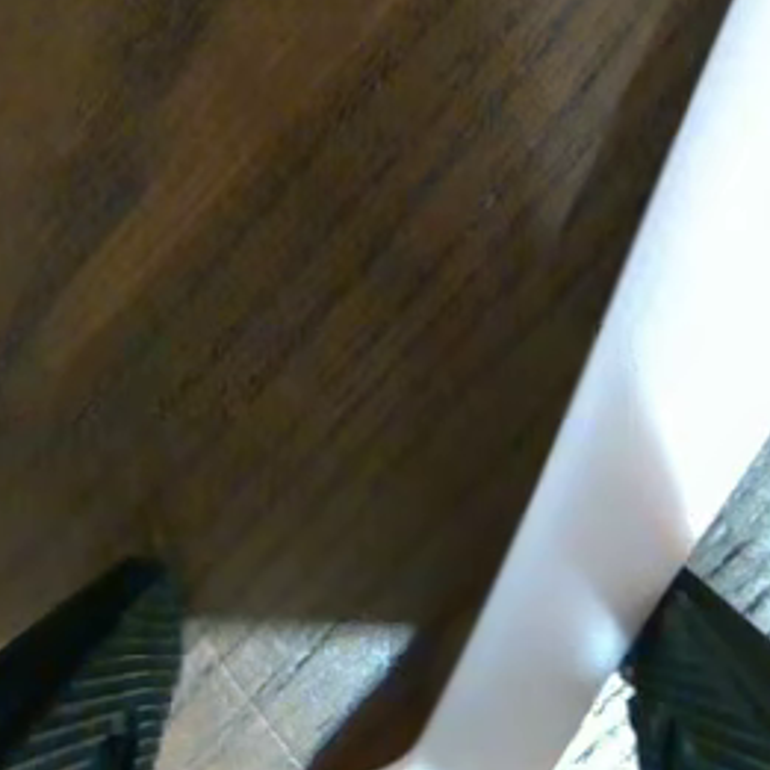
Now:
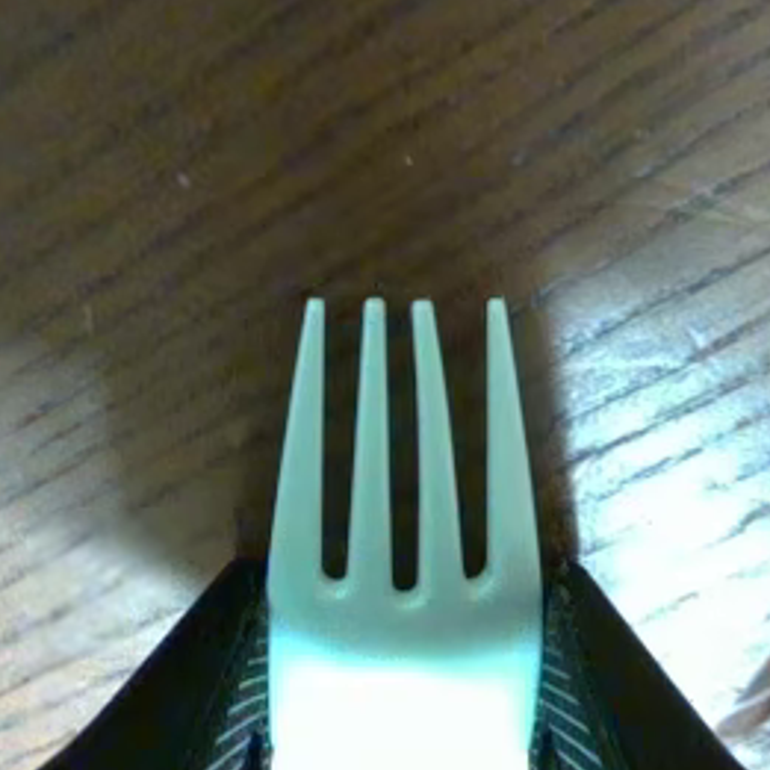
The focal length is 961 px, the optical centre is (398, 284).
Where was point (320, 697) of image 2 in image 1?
out of view
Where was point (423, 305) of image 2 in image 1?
moved
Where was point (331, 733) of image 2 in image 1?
out of view
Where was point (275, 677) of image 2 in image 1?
out of view
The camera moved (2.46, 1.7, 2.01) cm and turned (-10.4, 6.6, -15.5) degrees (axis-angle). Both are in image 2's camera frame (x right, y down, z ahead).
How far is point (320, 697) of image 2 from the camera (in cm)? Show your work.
In image 1: out of view, so can't triangulate
Depth: about 9.6 cm
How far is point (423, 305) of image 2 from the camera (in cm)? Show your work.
In image 1: it moved, so can't triangulate
Depth: about 8.2 cm
